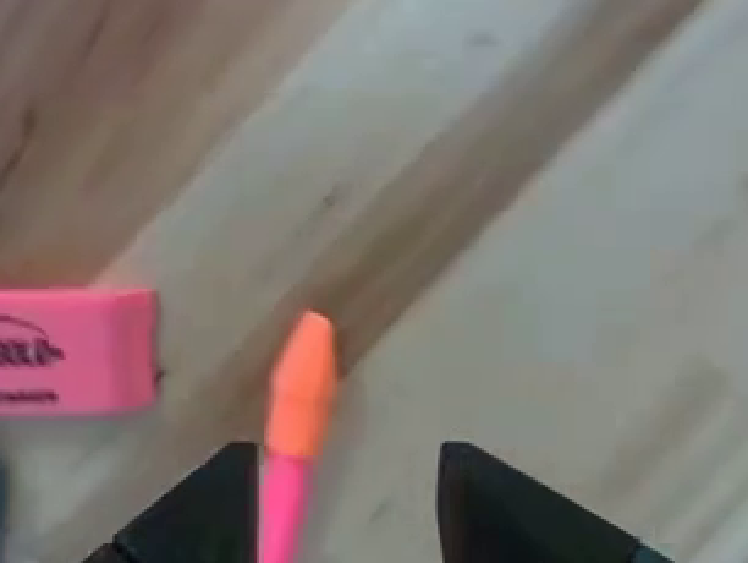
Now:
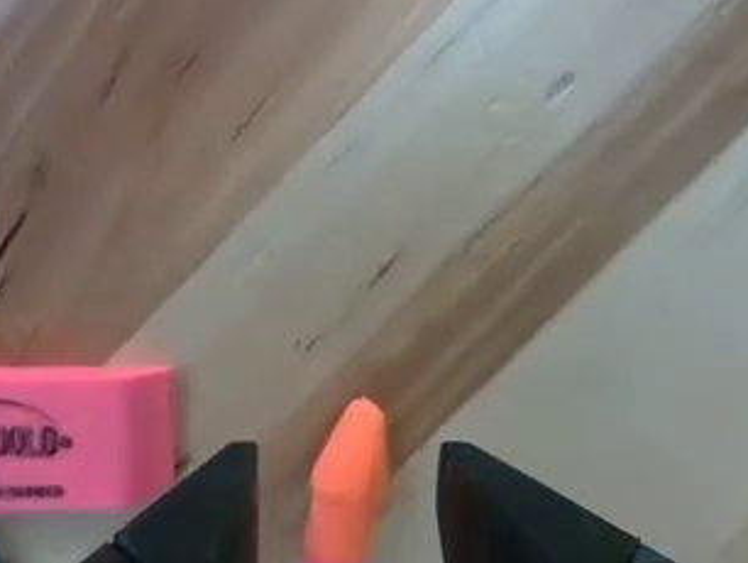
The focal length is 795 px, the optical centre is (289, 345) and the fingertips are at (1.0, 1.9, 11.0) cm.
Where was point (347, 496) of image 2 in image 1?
[304, 396]
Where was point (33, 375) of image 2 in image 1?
[28, 295]
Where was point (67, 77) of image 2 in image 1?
[55, 31]
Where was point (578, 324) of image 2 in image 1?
[495, 246]
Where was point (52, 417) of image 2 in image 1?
[45, 331]
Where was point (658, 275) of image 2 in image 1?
[561, 204]
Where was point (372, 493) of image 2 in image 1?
[326, 393]
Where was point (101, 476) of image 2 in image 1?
[90, 383]
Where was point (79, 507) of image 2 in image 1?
[71, 411]
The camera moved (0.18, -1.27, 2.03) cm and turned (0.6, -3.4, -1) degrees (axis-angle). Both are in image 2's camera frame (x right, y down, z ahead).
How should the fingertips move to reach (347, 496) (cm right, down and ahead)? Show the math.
In image 1: (304, 396)
Lens distortion: small
With the camera's turn undone = (304, 396) rotated by (-0.6, 3.4, 1) degrees = (350, 405)
Disparity in y = 405 - 496 = -91 px
Pixels from centre = 405 - 345 = 60 px
Depth = (focal length · move down - pixels from centre · move ahead) / disparity = (795 · (-1.27) - 60 · 2.03) / (-91) = (-1009.65 - 121.8) / (-91) = -1131.45 / (-91) = 12.4 cm
Right of the camera = (x - centre x) · depth / focal length = (347 - 289) · 12.4 / 795 = 0.9 cm
Down from the camera = (y - centre y) · depth / focal length = (496 - 345) · 12.4 / 795 = 2.4 cm
From the fingertips = (right, down, depth) - fingertips = (0.9, 2.4, 12.4) - (1.0, 1.9, 11.0) = (-0.1, 0.5, 1.4) cm
Is that point where the fingertips would close? maybe
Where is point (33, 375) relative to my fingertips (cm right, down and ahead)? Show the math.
In image 1: (28, 295)
Lens distortion: small
With the camera's turn undone = (28, 295) rotated by (-0.6, 3.4, 1) degrees = (80, 300)
Disparity in y = 300 - 375 = -75 px
Pixels from centre = 300 - 345 = -45 px
Depth = (focal length · move down - pixels from centre · move ahead) / disparity = (795 · (-1.27) - (-45) · 2.03) / (-75) = (-1009.65 - (-91.35)) / (-75) = -918.3 / (-75) = 12.2 cm
Right of the camera = (x - centre x) · depth / focal length = (33 - 289) · 12.2 / 795 = -3.9 cm
Down from the camera = (y - centre y) · depth / focal length = (375 - 345) · 12.2 / 795 = 0.5 cm
From the fingertips = (right, down, depth) - fingertips = (-3.9, 0.5, 12.2) - (1.0, 1.9, 11.0) = (-4.9, -1.4, 1.2) cm
Is that point where the fingertips would close? no
